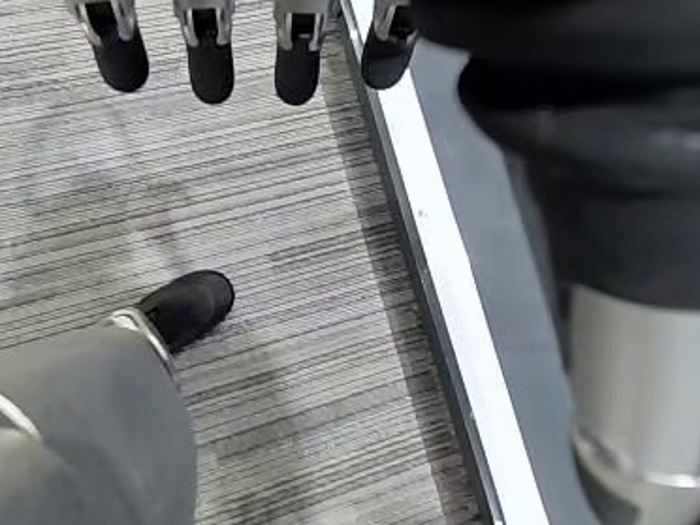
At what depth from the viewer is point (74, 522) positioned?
0.14m

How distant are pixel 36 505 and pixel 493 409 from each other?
1.693 ft

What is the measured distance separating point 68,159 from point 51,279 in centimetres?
12.1

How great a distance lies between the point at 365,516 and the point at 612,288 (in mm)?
621

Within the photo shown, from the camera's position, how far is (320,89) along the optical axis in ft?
2.12

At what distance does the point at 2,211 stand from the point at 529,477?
1.758ft

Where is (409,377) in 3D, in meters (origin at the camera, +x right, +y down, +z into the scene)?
(0.062, 0.123, 0.652)

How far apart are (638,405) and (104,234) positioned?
57.4cm

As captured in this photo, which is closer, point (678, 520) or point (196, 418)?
point (678, 520)

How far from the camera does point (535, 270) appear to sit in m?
0.53

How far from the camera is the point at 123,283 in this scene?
56.9cm

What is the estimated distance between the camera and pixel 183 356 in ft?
1.91

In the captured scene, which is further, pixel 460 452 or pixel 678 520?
pixel 460 452

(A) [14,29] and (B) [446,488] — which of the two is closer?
(A) [14,29]

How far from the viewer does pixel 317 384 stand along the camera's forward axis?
2.036 ft

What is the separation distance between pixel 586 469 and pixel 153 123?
587 millimetres

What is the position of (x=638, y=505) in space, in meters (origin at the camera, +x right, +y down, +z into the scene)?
(0.033, 0.028, 0.074)

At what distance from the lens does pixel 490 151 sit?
528 mm

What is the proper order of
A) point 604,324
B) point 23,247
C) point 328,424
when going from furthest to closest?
point 328,424, point 23,247, point 604,324

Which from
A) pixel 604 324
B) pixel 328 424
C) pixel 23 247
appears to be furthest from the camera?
pixel 328 424

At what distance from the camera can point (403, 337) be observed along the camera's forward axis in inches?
25.74

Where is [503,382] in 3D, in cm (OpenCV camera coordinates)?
(12.8, 10.1, 52.3)

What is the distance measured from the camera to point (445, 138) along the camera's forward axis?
20.69 inches
